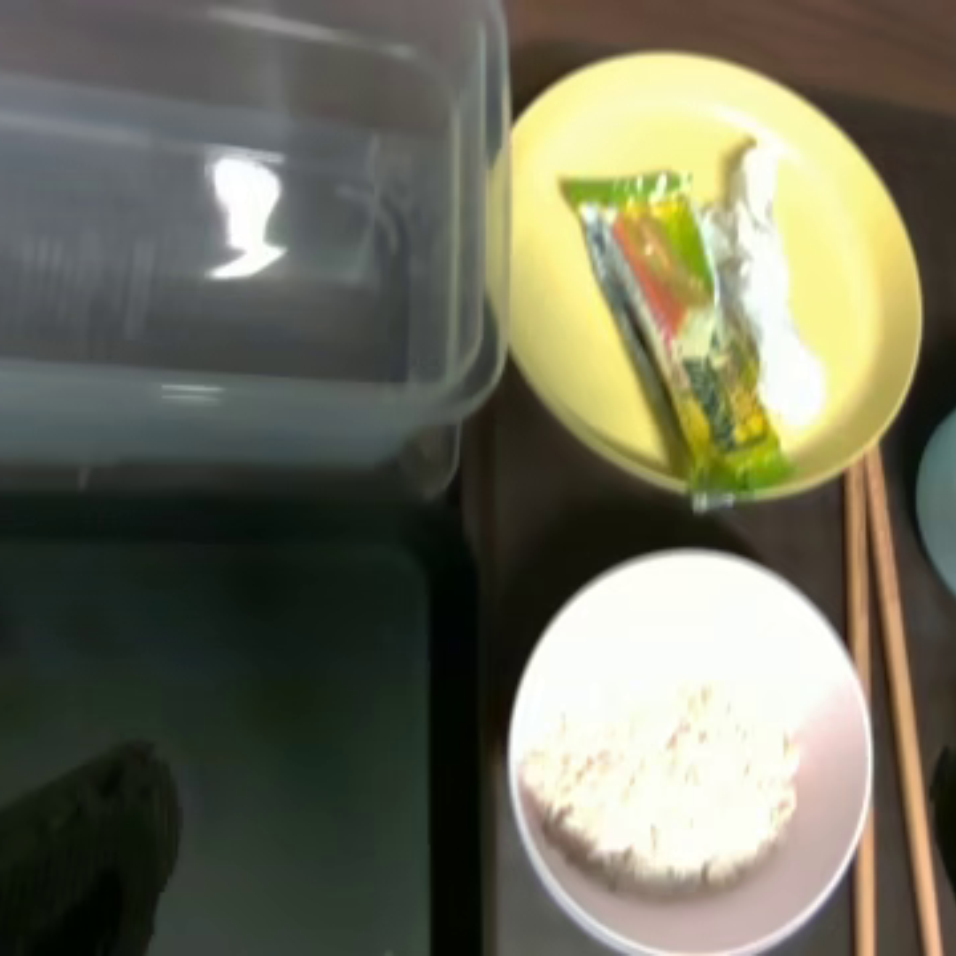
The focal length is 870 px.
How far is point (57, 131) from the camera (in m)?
0.294
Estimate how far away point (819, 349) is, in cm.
35.5
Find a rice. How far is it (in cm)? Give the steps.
Pixel: (659, 774)
Edges: (643, 693), (685, 891)
Apparent size = √((685 - 643)² + (891 - 693)²) = 202 px
Real size ≈ 6.4 cm
Depth = focal length × real size / apparent size = 870 × 6.4 / 202 = 27.6 cm
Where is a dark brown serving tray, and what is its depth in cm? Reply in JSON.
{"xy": [564, 516], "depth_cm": 31.4}
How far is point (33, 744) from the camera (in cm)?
25.3
